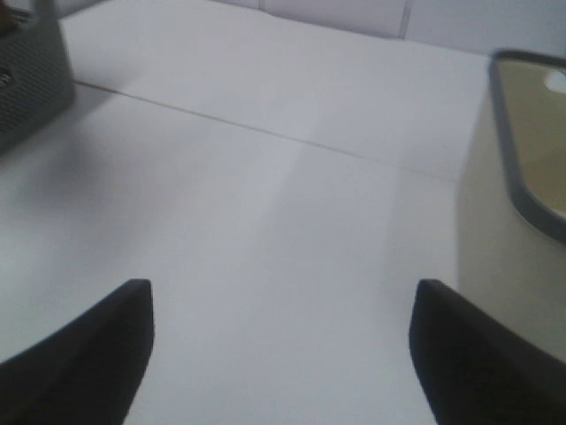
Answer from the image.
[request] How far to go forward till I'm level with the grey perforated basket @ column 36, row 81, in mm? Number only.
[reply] 356
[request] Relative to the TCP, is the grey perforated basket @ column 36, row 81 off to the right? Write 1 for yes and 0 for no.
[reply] 0
